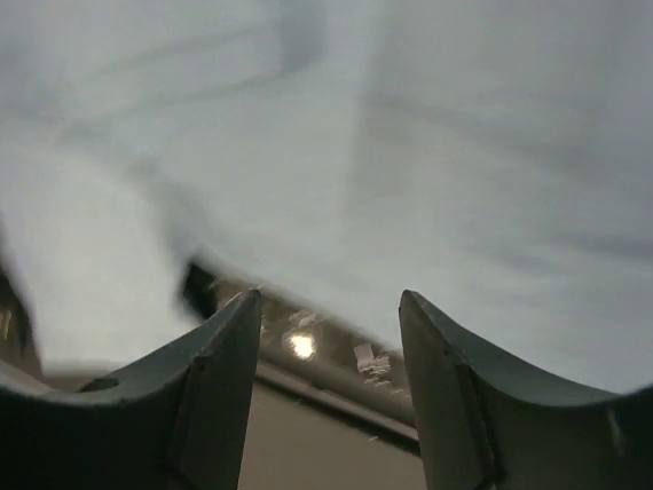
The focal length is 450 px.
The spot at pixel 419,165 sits 22.4 cm from the camera.
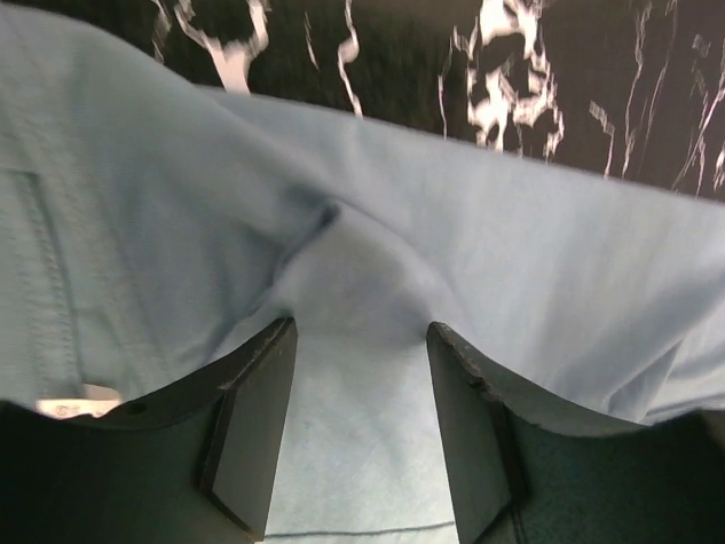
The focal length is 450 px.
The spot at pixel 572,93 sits 18.5 cm from the camera.
